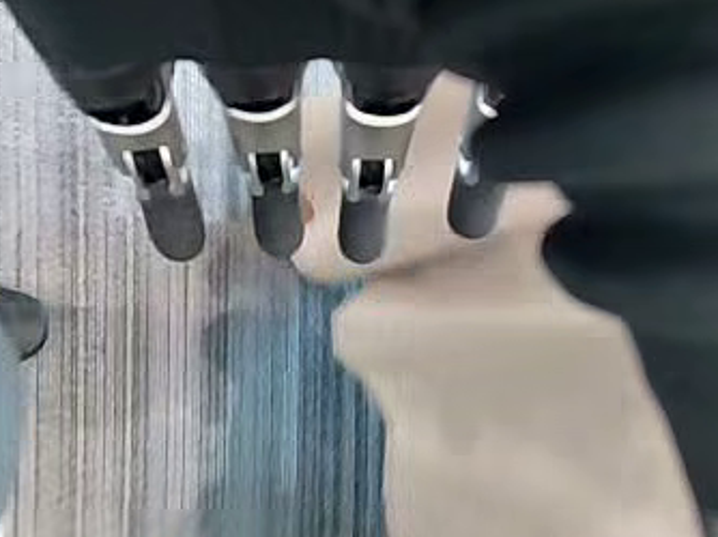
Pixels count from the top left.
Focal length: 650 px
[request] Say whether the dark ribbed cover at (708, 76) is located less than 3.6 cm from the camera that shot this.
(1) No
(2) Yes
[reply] (1)
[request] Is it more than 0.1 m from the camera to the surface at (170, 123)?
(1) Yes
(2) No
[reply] (1)
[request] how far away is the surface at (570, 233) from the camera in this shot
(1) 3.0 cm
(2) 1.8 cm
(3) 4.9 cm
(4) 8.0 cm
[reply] (4)
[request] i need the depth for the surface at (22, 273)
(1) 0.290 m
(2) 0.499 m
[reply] (2)
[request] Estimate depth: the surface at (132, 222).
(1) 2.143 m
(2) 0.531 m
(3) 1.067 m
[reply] (2)
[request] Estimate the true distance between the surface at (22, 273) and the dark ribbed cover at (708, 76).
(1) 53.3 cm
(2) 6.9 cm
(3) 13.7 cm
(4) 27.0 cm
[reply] (1)
